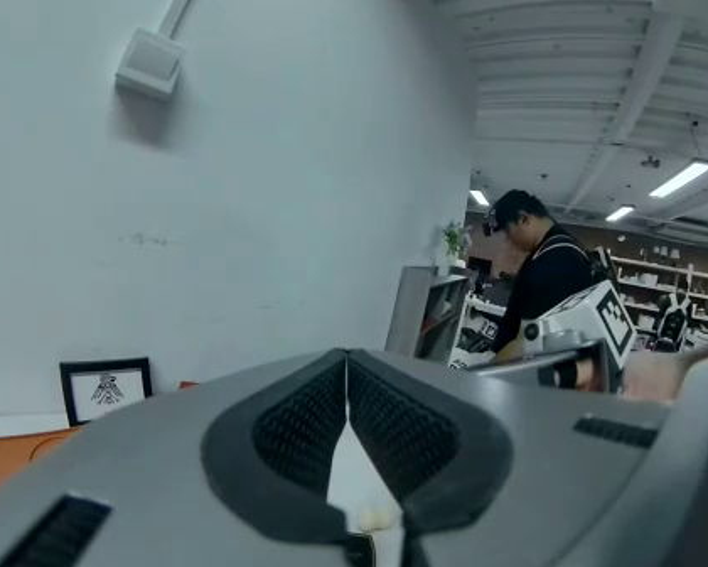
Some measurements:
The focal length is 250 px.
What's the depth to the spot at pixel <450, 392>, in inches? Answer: Looks like 3.0 inches.
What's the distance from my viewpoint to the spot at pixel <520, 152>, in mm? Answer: The camera is 2761 millimeters from the spot at pixel <520, 152>.
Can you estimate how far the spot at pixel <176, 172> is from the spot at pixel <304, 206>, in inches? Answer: About 11.8 inches, straight-line.
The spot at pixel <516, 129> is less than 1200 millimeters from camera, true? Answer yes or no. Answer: no
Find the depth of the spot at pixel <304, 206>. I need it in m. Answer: Close to 0.576 meters.
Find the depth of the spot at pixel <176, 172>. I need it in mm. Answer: It's about 333 millimeters away.
